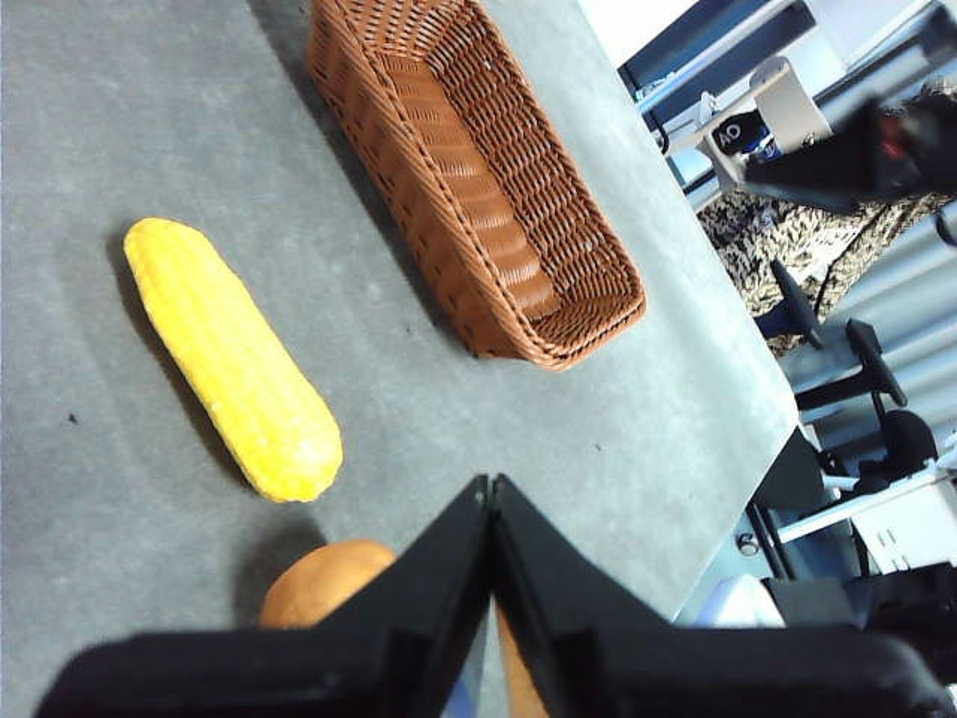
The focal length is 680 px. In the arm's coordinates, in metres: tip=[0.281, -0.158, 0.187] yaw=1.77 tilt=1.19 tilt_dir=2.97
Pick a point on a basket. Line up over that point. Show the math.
Basket: pixel (479, 180)
Where the gripper would land: (149, 679)
Offset right in the picture ≈ 0.127 m
Offset up in the picture ≈ 0.377 m
Picture right, in the arm's axes = (cos(yaw), sin(yaw)) = (cos(1.77), sin(1.77)) = (-0.198, 0.980)
Picture up, in the arm's axes = (-sin(yaw), cos(yaw)) = (-0.980, -0.198)
Move = offset right · picture right + offset up · picture up = 0.127 · (-0.198, 0.980) + 0.377 · (-0.980, -0.198) = (-0.395, 0.050) m
Goal = tip + move = (0.281, -0.158) + (-0.395, 0.050) = (-0.114, -0.108) m
Length of the move = √((-0.395)² + 0.050²) = 0.398 m
Lined up to begin with (within 0.02 m)? 0.398 ≥ 0.02, so no
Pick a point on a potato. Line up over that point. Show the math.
Potato: pixel (322, 585)
Where the gripper would land: (149, 679)
Offset right in the picture ≈ 0.034 m
Offset up in the picture ≈ 0.028 m
Picture right, in the arm's axes = (cos(yaw), sin(yaw)) = (cos(1.77), sin(1.77)) = (-0.198, 0.980)
Picture up, in the arm's axes = (-sin(yaw), cos(yaw)) = (-0.980, -0.198)
Move = offset right · picture right + offset up · picture up = 0.034 · (-0.198, 0.980) + 0.028 · (-0.980, -0.198) = (-0.034, 0.028) m
Goal = tip + move = (0.281, -0.158) + (-0.034, 0.028) = (0.247, -0.130) m
Length of the move = √((-0.034)² + 0.028²) = 0.044 m
Lined up to begin with (within 0.02 m)? 0.044 ≥ 0.02, so no
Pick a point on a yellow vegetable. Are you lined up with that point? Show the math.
Yellow vegetable: pixel (232, 361)
Where the gripper would land: (149, 679)
Offset right in the picture ≈ -0.017 m (measured parallel to the ground, though from here the point appears right of the landing spot)
Offset up in the picture ≈ 0.107 m
Picture right, in the arm's axes = (cos(yaw), sin(yaw)) = (cos(1.77), sin(1.77)) = (-0.198, 0.980)
Picture up, in the arm's axes = (-sin(yaw), cos(yaw)) = (-0.980, -0.198)
Move = offset right · picture right + offset up · picture up = -0.017 · (-0.198, 0.980) + 0.107 · (-0.980, -0.198) = (-0.101, -0.038) m
Goal = tip + move = (0.281, -0.158) + (-0.101, -0.038) = (0.180, -0.196) m
Length of the move = √((-0.101)² + (-0.038)²) = 0.108 m
Lined up (within 0.02 m)? 0.108 ≥ 0.02, so no
